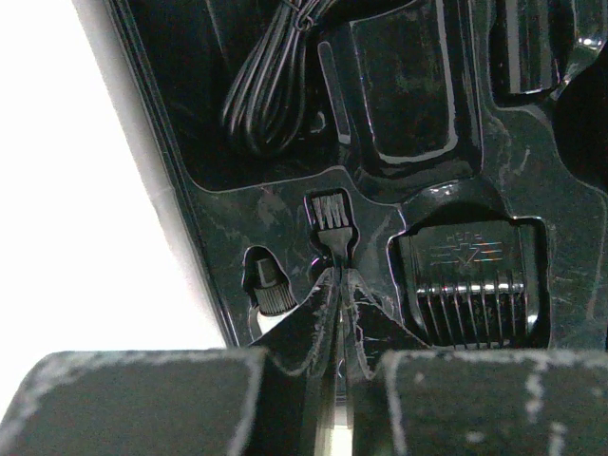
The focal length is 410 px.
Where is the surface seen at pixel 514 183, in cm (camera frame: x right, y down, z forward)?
(6.5, -1.4, 12.1)

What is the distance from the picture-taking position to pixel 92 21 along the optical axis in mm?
130

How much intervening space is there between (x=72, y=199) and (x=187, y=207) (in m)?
0.117

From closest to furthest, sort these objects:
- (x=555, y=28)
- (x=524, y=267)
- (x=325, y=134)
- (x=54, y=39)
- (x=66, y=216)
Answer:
(x=555, y=28) < (x=524, y=267) < (x=325, y=134) < (x=54, y=39) < (x=66, y=216)

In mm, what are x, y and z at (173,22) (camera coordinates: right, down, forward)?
(-46, -72, 148)

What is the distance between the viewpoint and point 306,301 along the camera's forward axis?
0.111 metres

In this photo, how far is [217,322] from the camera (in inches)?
6.57

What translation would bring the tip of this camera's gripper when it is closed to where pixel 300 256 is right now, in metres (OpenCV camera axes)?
(-0.014, -0.009, 0.001)

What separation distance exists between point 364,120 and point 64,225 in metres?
0.184

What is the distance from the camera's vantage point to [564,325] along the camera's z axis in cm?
13.2

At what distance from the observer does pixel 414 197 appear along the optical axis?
13.7cm

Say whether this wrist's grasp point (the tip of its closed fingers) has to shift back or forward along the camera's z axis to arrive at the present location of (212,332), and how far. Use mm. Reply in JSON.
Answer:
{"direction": "forward", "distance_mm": 19}

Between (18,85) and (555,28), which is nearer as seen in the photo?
(555,28)

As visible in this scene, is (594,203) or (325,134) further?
(325,134)

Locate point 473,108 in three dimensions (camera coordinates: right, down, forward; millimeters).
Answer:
(53, -37, 123)

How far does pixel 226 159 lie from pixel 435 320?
0.330 ft

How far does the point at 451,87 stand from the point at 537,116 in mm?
37

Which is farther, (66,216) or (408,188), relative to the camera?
(66,216)

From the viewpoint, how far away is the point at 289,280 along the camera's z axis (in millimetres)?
154

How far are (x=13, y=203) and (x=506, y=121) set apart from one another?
258 millimetres

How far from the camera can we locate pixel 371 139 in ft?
0.516

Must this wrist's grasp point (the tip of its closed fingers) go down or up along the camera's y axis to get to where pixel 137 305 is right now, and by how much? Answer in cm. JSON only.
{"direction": "down", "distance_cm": 2.7}

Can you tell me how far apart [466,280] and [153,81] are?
0.127 m

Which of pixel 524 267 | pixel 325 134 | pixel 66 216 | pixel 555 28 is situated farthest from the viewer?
pixel 66 216

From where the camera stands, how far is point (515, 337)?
5.72 inches

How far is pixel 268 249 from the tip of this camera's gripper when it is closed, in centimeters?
2.8

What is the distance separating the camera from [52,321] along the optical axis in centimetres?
27.5
